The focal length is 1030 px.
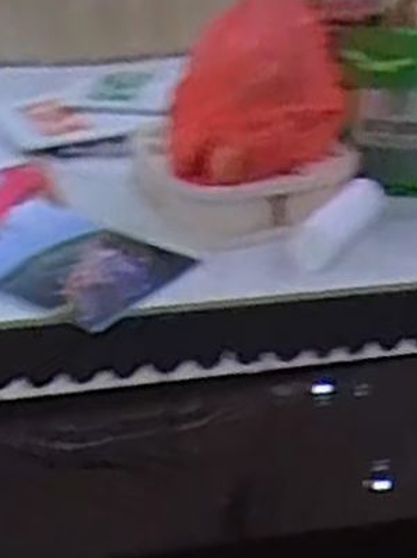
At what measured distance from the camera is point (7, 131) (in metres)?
1.43

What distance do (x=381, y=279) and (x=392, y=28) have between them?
0.31 metres

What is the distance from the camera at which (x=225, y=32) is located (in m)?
1.16

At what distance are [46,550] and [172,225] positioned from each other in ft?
3.71

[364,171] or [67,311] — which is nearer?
[67,311]

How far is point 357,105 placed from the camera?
1182 mm

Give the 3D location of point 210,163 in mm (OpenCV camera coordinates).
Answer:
(3, -126, 1172)

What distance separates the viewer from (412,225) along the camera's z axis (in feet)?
3.99

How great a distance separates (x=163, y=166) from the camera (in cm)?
122.8

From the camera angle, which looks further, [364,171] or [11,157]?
[11,157]

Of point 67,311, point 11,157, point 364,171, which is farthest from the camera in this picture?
point 11,157

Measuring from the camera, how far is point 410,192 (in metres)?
1.29

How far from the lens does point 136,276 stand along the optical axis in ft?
3.70

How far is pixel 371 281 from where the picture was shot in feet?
3.72

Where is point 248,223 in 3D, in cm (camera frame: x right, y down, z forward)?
(4.6, -6.2, 118.8)

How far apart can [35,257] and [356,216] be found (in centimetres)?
35.8

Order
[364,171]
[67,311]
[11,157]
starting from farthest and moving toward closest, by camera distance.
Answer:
[11,157], [364,171], [67,311]

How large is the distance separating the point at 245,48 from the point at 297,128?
103 mm

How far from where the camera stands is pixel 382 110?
1212mm

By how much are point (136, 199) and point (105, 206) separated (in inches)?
1.96

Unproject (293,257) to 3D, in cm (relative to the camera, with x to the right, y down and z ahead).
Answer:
(9.3, -2.3, 114.1)

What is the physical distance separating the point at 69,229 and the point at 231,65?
0.876 ft
